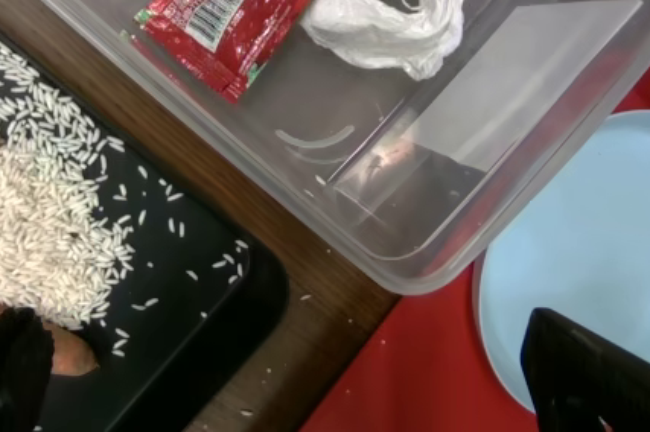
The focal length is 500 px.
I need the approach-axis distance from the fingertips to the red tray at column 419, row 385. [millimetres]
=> About 125 mm, forward only.
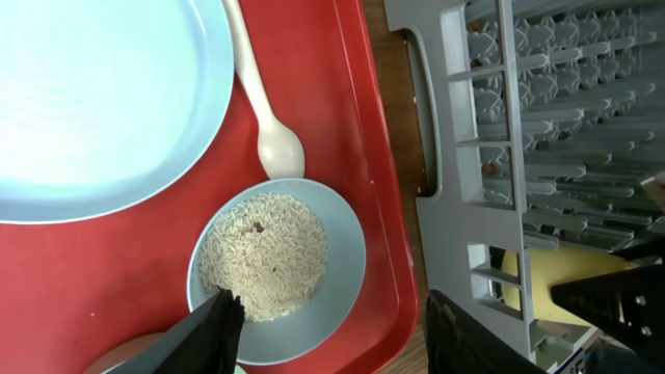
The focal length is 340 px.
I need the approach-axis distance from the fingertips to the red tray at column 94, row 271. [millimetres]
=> About 88 mm, forward only.
